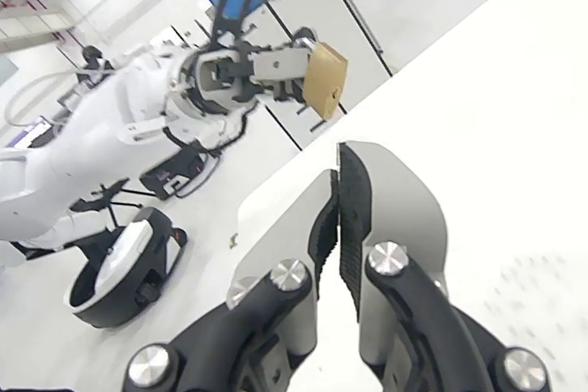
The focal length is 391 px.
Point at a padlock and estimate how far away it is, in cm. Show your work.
Location: (324, 78)
Edges: (304, 76), (344, 86)
Size in pixels = sqrt((344 - 304)^2 + (86 - 76)^2) = 41 px
Real size: about 3.0 cm
Depth = focal length * real size / size in pixels = 391 * 3.0 / 41 = 28.6 cm
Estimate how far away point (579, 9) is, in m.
0.46
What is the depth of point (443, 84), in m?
0.54
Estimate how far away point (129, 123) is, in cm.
41.1
